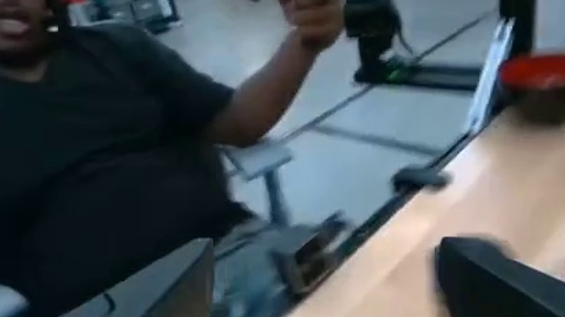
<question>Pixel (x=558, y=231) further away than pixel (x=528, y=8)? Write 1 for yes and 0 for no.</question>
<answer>0</answer>
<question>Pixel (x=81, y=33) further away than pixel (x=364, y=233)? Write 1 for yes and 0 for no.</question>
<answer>1</answer>
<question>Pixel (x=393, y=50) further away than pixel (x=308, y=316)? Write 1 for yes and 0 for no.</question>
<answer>1</answer>
